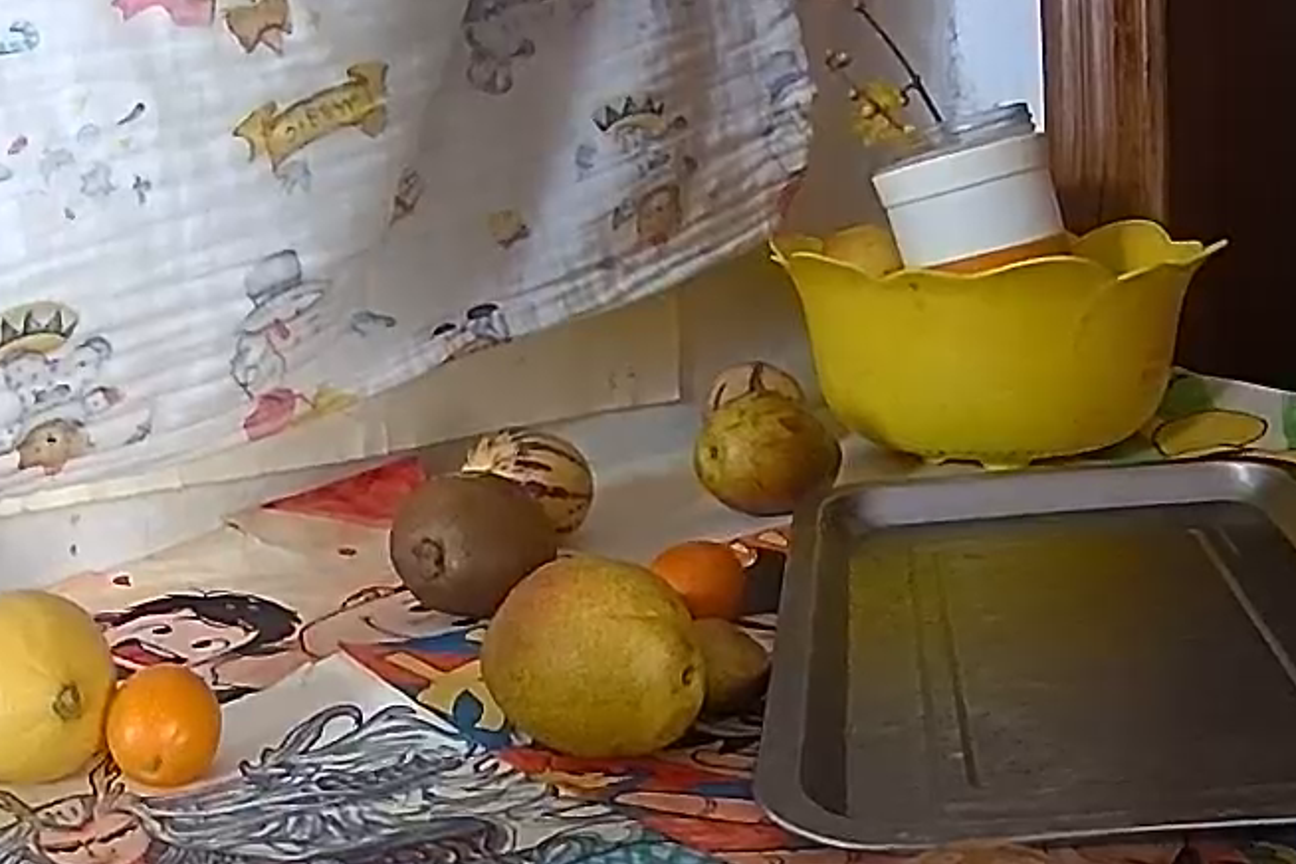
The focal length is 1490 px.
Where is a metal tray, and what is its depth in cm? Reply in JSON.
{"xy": [1061, 648], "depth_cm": 46.1}
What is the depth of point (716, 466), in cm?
61.2
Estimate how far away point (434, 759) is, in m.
0.40
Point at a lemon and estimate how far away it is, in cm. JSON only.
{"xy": [24, 666], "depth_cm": 36.5}
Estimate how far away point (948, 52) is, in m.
0.84
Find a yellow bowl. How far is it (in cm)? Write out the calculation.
Location: (1027, 363)
Edges: (816, 356), (1176, 339)
Apparent size = √((1176 - 816)² + (356 - 339)²) = 360 px
Actual size ≈ 16.7 cm
Depth = focal length · actual size / apparent size = 1490 · 16.7 / 360 = 69.1 cm
